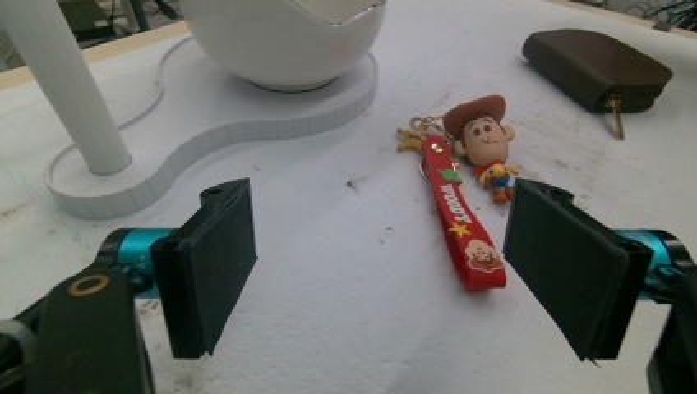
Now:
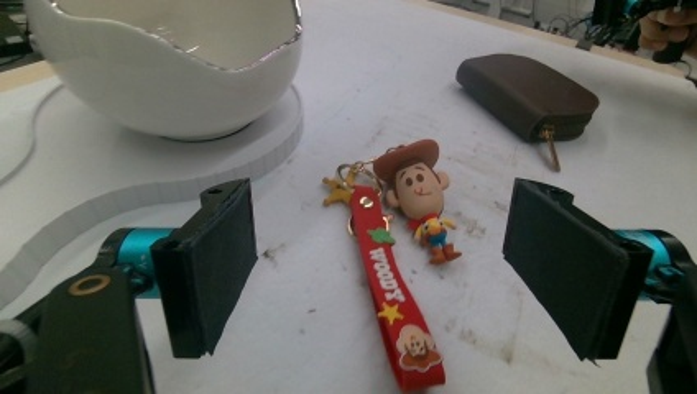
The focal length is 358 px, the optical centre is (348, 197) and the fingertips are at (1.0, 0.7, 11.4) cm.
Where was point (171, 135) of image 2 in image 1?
[269, 84]
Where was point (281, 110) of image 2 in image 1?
[360, 72]
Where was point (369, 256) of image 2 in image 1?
[439, 189]
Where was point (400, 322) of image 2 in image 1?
[468, 237]
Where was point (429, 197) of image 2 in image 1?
[496, 145]
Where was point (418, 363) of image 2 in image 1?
[483, 266]
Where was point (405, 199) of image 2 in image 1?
[472, 147]
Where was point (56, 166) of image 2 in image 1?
[178, 107]
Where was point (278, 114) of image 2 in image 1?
[357, 74]
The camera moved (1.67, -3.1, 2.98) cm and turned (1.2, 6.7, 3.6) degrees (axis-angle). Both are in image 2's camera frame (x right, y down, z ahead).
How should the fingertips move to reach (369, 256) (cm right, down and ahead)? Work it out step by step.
Same point in image 1: (439, 189)
Lens distortion: small
Without the rotation = (439, 189) rotated by (-1.2, -6.7, -3.6) degrees = (395, 192)
Parallax in y = 192 - 256 = -64 px
Pixels from centre = 192 - 197 = -5 px
Depth = (focal length · move down - pixels from centre · move ahead) / parallax = (358 · (-3.1) - (-5) · 2.98) / (-64) = (-1109.8 - (-14.9)) / (-64) = -1094.9 / (-64) = 17.1 cm
Right of the camera = (x - centre x) · depth / focal length = (369 - 348) · 17.1 / 358 = 1.0 cm
Down from the camera = (y - centre y) · depth / focal length = (256 - 197) · 17.1 / 358 = 2.8 cm
From the fingertips = (right, down, depth) - fingertips = (1.0, 2.8, 17.1) - (1.0, 0.7, 11.4) = (0.0, 2.1, 5.7) cm
If I closed now, would that point be between the fingertips? no
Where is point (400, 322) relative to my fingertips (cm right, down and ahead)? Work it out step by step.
Same point in image 1: (468, 237)
Lens distortion: small
Without the rotation = (468, 237) rotated by (-1.2, -6.7, -3.6) degrees = (426, 237)
Parallax in y = 237 - 322 = -85 px
Pixels from centre = 237 - 197 = 40 px
Depth = (focal length · move down - pixels from centre · move ahead) / parallax = (358 · (-3.1) - 40 · 2.98) / (-85) = (-1109.8 - 119.2) / (-85) = -1229 / (-85) = 14.5 cm
Right of the camera = (x - centre x) · depth / focal length = (400 - 348) · 14.5 / 358 = 2.1 cm
Down from the camera = (y - centre y) · depth / focal length = (322 - 197) · 14.5 / 358 = 5.1 cm
From the fingertips = (right, down, depth) - fingertips = (2.1, 5.1, 14.5) - (1.0, 0.7, 11.4) = (1.1, 4.4, 3.1) cm
If I closed now, would that point be between the fingertips? no
